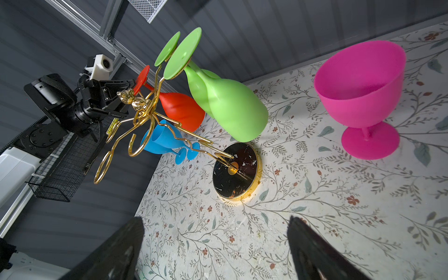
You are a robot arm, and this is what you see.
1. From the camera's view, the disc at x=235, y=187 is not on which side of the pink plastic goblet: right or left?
Right
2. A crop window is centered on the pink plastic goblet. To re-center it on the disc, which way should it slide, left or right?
Left
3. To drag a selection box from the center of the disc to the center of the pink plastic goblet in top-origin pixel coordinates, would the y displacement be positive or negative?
Negative
